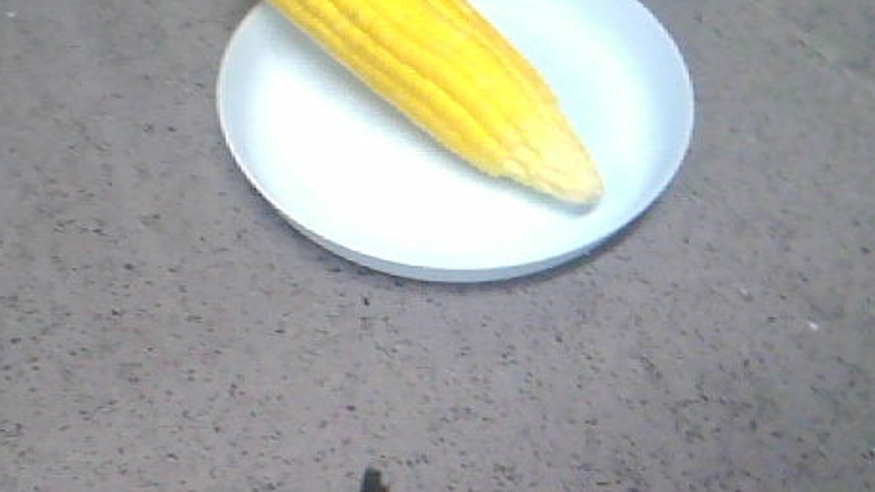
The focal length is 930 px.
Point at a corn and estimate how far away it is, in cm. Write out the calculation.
Pixel: (378, 4)
Edges: (389, 101), (470, 6)
Size in the image = sqrt((470 - 389)^2 + (101 - 6)^2) = 125 px
Physical size ≈ 4.5 cm
Depth = focal length * physical size / size in the image = 930 * 4.5 / 125 = 33.5 cm
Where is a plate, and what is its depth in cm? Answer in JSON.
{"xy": [323, 147], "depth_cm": 37.3}
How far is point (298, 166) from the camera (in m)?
0.366
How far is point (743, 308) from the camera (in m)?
0.329
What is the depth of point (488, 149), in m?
0.342
